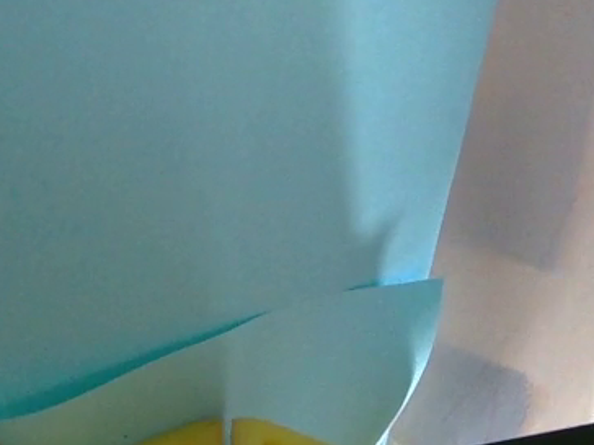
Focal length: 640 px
Compute the depth of the spot at pixel (421, 341) in camera coordinates. In inches, please. Use a full sentence.
From the lens, the spot at pixel (421, 341) is about 5.4 in away.

Compute the depth of the spot at pixel (150, 150) in camera coordinates. In inches, please. Use a full sentence.
From the lens, the spot at pixel (150, 150) is about 2.8 in away.

Compute the depth of the spot at pixel (503, 245) in camera coordinates. In inches, please. Use a full sentence.
From the lens, the spot at pixel (503, 245) is about 6.8 in away.

Compute the depth of the spot at pixel (17, 103) in camera coordinates. In inches, please. Use a full sentence.
From the lens, the spot at pixel (17, 103) is about 2.2 in away.

Compute the depth of the spot at pixel (467, 170) in camera coordinates. In inches, please. Use a full sentence.
From the lens, the spot at pixel (467, 170) is about 5.6 in away.

Compute the depth of the spot at pixel (482, 194) in camera coordinates. In inches, please. Use a full sentence.
From the lens, the spot at pixel (482, 194) is about 6.0 in away.

